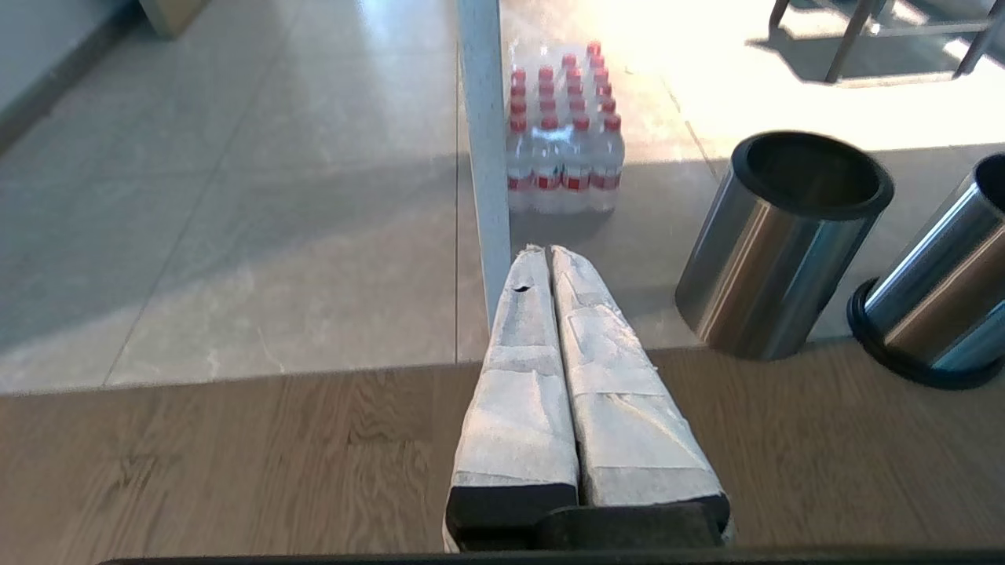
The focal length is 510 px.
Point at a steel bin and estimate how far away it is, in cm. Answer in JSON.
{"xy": [774, 243], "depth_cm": 70.8}
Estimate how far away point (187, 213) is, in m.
1.197
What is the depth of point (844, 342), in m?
0.901
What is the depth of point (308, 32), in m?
1.859
